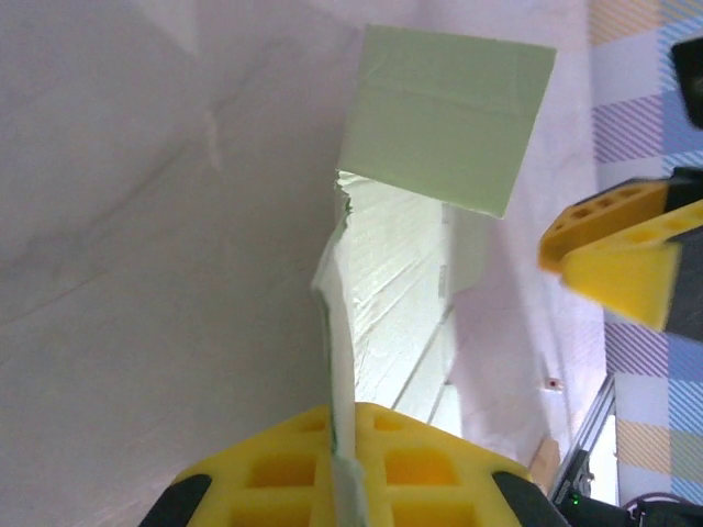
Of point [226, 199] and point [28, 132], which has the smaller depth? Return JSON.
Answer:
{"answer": "point [28, 132]"}
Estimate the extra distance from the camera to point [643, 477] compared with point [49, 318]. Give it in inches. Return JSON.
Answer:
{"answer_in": 23.9}
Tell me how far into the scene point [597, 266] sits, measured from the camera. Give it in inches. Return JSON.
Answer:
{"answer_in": 6.6}
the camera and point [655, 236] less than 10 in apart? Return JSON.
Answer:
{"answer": true}
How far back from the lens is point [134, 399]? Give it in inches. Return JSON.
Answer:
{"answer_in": 5.8}
